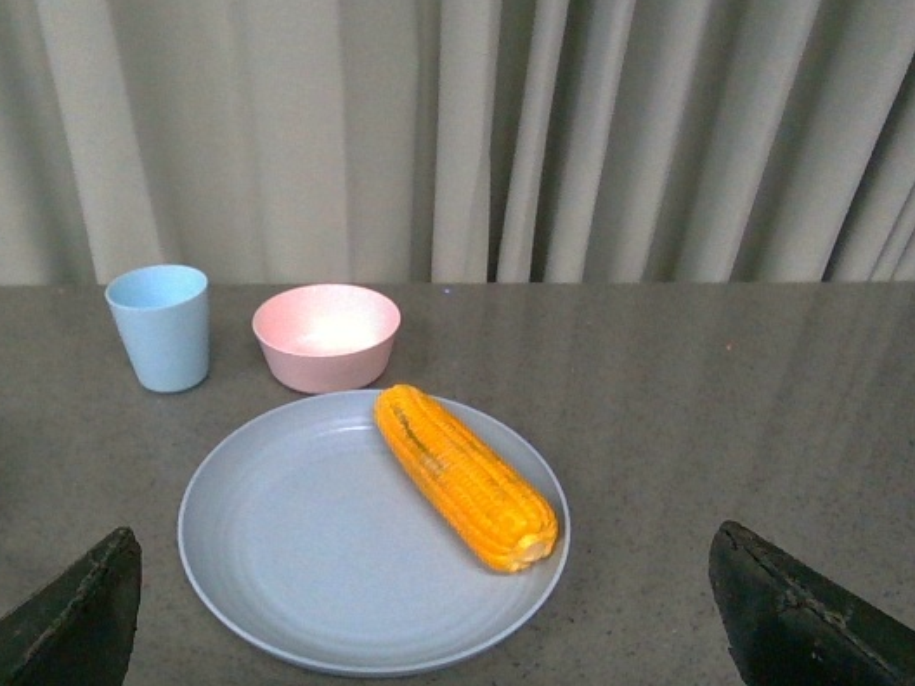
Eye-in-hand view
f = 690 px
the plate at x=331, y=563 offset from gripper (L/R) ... left by 2.8 cm
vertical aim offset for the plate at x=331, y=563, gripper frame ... down by 21.6 cm
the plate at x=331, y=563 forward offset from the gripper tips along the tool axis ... 21.8 cm
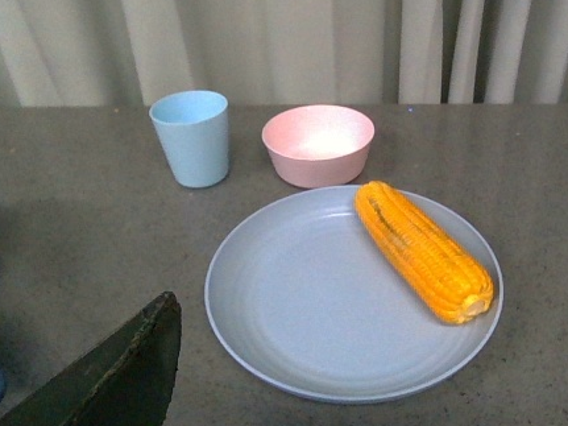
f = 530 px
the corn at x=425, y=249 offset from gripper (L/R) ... right by 4.7 cm
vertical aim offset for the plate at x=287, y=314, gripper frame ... down by 21.5 cm
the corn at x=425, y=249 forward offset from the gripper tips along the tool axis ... 24.6 cm
